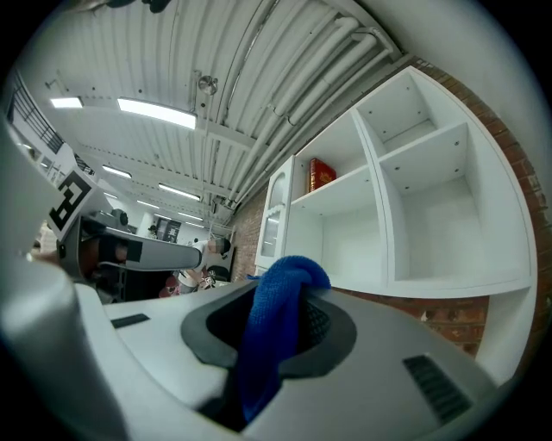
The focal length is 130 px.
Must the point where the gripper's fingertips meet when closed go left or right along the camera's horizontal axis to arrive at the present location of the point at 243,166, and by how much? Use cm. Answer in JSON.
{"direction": "left", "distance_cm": 45.8}

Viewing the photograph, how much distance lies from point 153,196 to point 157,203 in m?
0.28

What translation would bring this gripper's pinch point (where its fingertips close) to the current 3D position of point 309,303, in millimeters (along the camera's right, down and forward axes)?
(29, 2, -34)

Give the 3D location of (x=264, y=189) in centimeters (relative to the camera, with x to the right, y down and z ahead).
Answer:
(-18.1, -48.2, 218.6)

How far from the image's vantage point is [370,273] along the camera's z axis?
0.42 metres

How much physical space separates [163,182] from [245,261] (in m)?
3.51

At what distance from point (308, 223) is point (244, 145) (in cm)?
157.6

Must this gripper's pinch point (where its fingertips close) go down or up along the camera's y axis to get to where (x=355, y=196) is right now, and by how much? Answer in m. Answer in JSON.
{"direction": "up", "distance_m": 0.133}

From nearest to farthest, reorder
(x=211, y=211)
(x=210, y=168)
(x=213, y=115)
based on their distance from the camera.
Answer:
1. (x=213, y=115)
2. (x=210, y=168)
3. (x=211, y=211)

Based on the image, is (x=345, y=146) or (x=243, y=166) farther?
(x=243, y=166)

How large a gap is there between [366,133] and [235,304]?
1.694 feet

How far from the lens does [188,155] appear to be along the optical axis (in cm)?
224.2

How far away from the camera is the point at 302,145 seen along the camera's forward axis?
1373 mm

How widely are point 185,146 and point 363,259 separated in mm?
3007

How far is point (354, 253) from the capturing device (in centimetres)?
51.0

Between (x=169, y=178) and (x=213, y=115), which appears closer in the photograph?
(x=213, y=115)

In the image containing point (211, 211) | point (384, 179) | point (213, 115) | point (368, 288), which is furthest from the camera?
point (211, 211)

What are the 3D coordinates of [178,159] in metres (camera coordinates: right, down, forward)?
(-2.164, -1.287, 2.376)

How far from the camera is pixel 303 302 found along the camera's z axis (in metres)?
0.08

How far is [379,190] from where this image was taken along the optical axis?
268mm

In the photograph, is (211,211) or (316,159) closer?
(316,159)

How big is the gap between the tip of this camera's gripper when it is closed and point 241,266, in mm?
2193

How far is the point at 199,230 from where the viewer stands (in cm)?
447.7

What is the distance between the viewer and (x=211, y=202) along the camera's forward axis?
12.846 feet

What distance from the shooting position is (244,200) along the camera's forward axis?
320.0cm

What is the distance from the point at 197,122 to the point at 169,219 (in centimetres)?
411.0

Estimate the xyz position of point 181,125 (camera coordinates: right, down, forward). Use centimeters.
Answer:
(-111.6, -110.1, 116.1)
